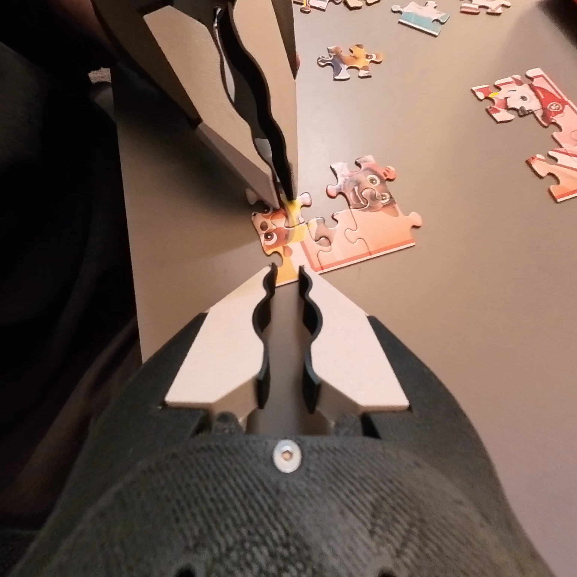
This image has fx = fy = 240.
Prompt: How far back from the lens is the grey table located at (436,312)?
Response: 15.1 cm.

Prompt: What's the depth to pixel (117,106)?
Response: 19.6 cm.

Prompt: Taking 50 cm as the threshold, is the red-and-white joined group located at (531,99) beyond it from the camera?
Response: Nope.

